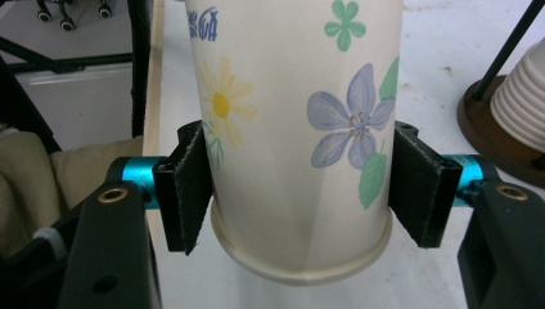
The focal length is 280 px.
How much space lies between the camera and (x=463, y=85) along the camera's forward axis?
23.9cm

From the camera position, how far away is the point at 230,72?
2.76 inches

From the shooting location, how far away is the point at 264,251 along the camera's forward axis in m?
0.09

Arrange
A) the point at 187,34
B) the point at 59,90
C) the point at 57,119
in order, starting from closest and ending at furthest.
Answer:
the point at 187,34, the point at 57,119, the point at 59,90

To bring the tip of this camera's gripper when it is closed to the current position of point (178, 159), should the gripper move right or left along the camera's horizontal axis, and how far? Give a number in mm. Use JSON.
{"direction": "left", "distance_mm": 36}

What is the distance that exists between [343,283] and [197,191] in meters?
0.10

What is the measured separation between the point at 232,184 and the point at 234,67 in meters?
0.03

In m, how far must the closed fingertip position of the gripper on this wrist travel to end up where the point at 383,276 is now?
0.08

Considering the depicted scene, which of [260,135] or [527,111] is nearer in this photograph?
[260,135]

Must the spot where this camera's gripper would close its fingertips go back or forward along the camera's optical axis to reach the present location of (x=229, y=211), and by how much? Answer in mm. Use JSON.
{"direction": "back", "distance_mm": 24}

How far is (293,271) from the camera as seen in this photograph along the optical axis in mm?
85

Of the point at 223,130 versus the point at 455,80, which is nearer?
the point at 223,130

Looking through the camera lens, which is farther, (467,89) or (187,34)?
(187,34)

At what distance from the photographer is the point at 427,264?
149mm

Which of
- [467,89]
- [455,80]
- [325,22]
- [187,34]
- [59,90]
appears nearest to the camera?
[325,22]

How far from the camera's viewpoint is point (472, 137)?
19.7 centimetres

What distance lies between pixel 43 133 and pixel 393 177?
489mm

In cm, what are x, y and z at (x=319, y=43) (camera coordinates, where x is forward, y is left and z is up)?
(6.4, -1.1, 2.6)

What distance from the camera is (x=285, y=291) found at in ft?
0.47

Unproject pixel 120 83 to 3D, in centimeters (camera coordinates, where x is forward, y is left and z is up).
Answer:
(127.3, 69.4, 33.1)

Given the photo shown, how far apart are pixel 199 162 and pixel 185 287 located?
0.289ft

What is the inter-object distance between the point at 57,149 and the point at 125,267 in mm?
463

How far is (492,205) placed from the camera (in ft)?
0.22

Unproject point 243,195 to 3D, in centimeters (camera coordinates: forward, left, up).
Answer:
(8.1, 0.8, -1.2)

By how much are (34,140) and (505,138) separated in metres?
0.44

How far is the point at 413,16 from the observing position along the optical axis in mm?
314

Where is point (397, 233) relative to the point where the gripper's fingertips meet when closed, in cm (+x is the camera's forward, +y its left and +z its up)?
(4.8, -6.4, -3.7)
